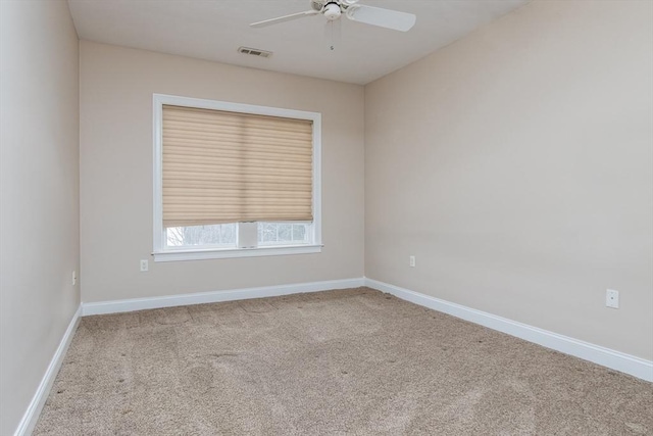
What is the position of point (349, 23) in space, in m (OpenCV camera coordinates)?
(0.19, -1.61, 3.28)

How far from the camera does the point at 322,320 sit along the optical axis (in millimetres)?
3549

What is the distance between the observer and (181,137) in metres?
4.02

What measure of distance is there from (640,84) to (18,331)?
3491mm

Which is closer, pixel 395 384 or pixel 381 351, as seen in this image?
pixel 395 384

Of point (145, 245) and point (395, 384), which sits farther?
point (145, 245)

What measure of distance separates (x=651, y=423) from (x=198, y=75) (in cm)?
435

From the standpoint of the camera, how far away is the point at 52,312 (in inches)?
92.7

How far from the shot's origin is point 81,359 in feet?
8.55

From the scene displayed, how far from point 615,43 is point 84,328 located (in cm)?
437

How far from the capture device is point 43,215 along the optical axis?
212 centimetres

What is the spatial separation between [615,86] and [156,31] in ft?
11.5

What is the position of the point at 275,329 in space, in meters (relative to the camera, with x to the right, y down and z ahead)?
(-0.42, 0.93, 3.29)

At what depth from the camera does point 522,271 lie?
3070 mm

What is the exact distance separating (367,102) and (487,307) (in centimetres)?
281

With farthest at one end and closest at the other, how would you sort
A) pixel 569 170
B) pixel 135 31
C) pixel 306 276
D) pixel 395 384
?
pixel 306 276
pixel 135 31
pixel 569 170
pixel 395 384

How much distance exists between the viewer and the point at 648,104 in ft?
7.64

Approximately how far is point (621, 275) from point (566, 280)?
13.9 inches

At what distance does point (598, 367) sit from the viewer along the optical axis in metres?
2.52

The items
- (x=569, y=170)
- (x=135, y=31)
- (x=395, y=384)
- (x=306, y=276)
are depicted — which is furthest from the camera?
(x=306, y=276)

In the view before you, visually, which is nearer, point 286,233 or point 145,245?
point 145,245

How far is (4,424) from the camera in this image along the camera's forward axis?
4.85 ft

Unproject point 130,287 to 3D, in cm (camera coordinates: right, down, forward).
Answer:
(-190, 67, 382)
